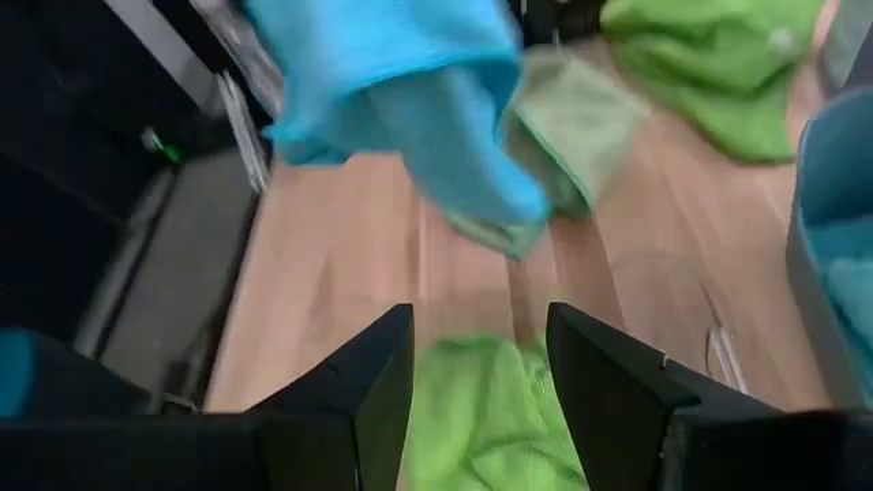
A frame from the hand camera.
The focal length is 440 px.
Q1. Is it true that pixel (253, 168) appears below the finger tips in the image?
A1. No.

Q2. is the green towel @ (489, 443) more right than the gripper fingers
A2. Yes.

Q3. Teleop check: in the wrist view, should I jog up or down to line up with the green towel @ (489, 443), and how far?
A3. Down 0.145 metres.

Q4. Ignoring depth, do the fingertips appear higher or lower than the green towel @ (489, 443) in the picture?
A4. Higher.

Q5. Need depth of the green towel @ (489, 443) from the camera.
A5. 0.259 metres.

